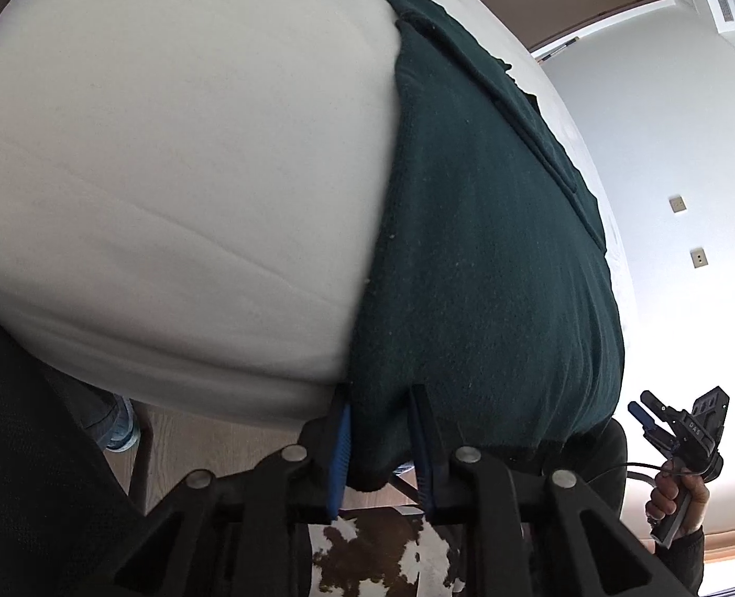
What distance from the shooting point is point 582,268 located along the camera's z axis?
29.2cm

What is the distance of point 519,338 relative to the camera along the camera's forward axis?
16.3cm

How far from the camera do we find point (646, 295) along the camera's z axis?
3.766ft

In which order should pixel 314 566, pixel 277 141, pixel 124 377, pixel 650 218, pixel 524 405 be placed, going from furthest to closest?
pixel 650 218
pixel 524 405
pixel 314 566
pixel 277 141
pixel 124 377

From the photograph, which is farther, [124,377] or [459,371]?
[459,371]

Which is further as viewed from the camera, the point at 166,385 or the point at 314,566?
the point at 314,566

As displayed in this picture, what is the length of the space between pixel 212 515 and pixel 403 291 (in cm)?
9.4

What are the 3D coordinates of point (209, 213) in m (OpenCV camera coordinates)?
(-0.044, -0.024, 0.080)

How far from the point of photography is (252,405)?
9.8 centimetres

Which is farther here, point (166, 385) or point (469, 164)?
point (469, 164)

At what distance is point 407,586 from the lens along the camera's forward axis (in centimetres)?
14.2

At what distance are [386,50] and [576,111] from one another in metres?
2.43

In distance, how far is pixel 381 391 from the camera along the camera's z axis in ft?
0.34

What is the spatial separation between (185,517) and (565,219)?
1.265ft

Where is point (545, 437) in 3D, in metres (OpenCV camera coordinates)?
(0.128, 0.100, 0.190)

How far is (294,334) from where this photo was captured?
94mm

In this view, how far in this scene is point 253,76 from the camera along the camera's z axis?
0.10 metres

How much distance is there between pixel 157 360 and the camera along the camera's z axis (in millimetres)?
74

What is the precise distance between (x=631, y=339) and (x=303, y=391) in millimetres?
722

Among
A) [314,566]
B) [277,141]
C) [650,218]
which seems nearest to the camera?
[277,141]

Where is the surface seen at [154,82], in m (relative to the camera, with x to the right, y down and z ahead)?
(-0.072, -0.073, 0.071)

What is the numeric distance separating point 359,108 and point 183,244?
0.11 m

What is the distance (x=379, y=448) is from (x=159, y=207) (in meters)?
0.10
